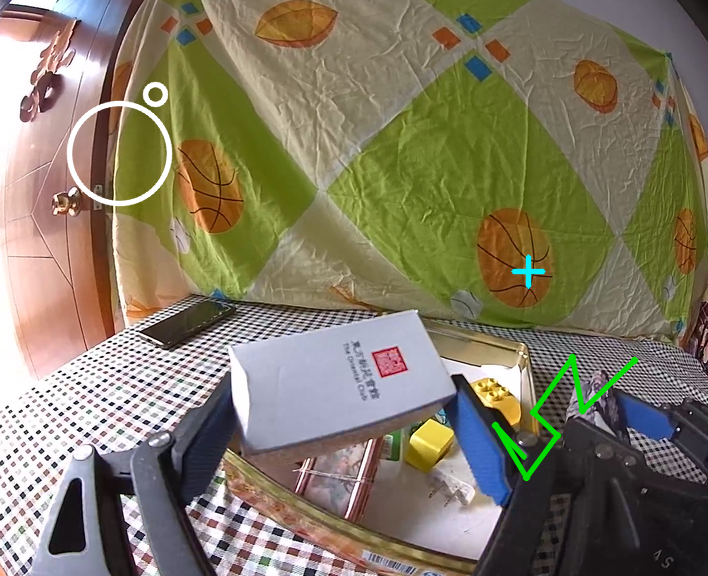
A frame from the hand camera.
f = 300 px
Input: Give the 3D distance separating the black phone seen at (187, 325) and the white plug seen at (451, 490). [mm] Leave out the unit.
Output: 389
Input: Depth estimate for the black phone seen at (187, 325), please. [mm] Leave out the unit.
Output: 380
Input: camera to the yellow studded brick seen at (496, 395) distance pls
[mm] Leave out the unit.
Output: 222
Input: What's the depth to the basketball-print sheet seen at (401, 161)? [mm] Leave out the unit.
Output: 402
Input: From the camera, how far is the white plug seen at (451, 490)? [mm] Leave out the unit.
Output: 159
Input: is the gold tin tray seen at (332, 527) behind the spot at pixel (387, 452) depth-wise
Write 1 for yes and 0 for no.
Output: 0
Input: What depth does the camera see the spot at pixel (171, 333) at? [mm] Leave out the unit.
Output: 348
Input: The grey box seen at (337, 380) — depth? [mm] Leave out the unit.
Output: 96
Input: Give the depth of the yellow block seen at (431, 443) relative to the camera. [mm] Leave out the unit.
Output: 182
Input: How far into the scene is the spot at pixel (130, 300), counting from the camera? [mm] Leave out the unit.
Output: 466
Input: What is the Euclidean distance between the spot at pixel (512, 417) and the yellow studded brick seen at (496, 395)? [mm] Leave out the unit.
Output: 26
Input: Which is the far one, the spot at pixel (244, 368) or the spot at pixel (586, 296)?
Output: spot at pixel (586, 296)
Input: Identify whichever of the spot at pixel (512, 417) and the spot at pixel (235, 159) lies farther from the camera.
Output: spot at pixel (235, 159)
